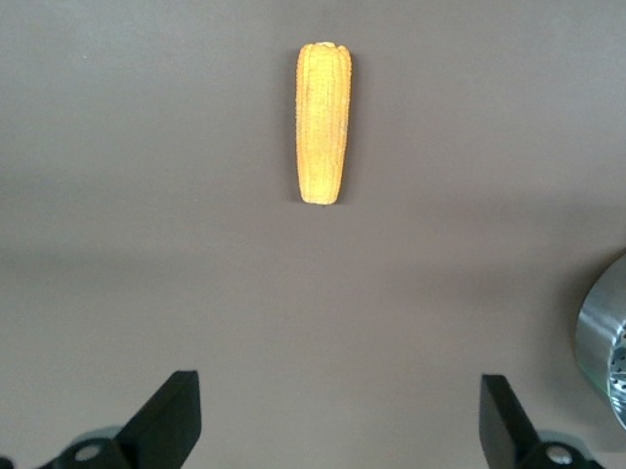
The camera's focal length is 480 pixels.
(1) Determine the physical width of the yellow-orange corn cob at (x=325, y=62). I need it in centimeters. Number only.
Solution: 4.8
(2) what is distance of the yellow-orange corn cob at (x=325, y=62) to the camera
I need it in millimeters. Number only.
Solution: 435
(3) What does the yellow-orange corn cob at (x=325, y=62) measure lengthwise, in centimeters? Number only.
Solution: 15.2
